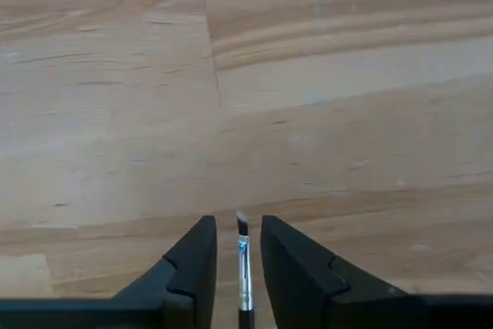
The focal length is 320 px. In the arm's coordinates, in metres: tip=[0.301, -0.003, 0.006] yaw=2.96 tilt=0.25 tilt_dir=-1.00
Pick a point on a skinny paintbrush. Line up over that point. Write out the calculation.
Skinny paintbrush: pixel (243, 280)
Going straight down, the gripper lands at: (247, 210)
Error right in the picture ≈ -0.001 m
Error up in the picture ≈ -0.029 m
Picture right, in the arm's axes = (cos(yaw), sin(yaw)) = (cos(2.96), sin(2.96)) = (-0.984, 0.181)
Picture up, in the arm's axes = (-sin(yaw), cos(yaw)) = (-0.181, -0.984)
Move = error right × picture right + error up × picture up = -0.001 × (-0.984, 0.181) + (-0.029) × (-0.181, -0.984) = (0.006, 0.028) m
Goal = tip + move = (0.301, -0.003) + (0.006, 0.028) = (0.307, 0.025) m
Length of the move = √(0.006² + 0.028²) = 0.029 m
Lined up before the move (within 0.02 m)? 0.029 ≥ 0.02, so no
